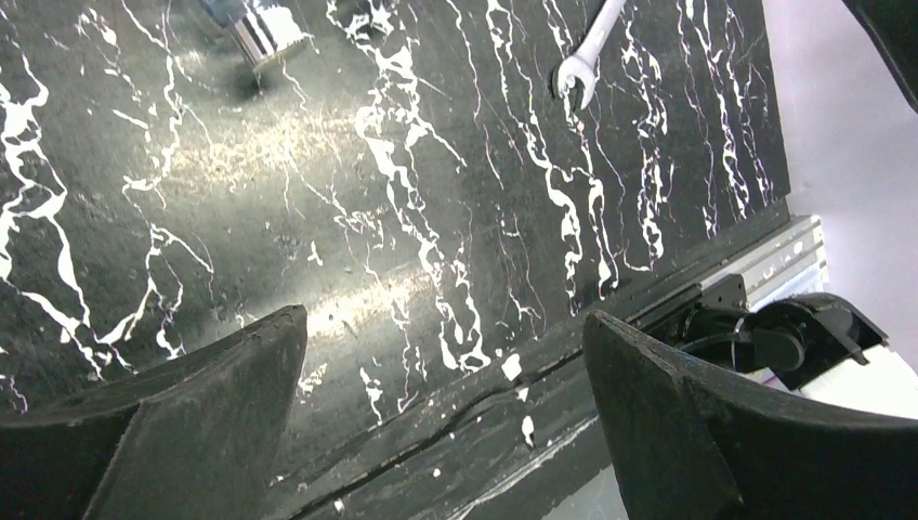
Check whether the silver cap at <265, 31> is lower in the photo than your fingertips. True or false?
False
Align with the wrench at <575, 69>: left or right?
right
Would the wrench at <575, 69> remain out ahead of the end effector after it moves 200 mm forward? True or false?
True
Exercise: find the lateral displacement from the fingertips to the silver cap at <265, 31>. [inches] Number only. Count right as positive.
-4
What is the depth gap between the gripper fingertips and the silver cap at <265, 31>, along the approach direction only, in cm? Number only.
16
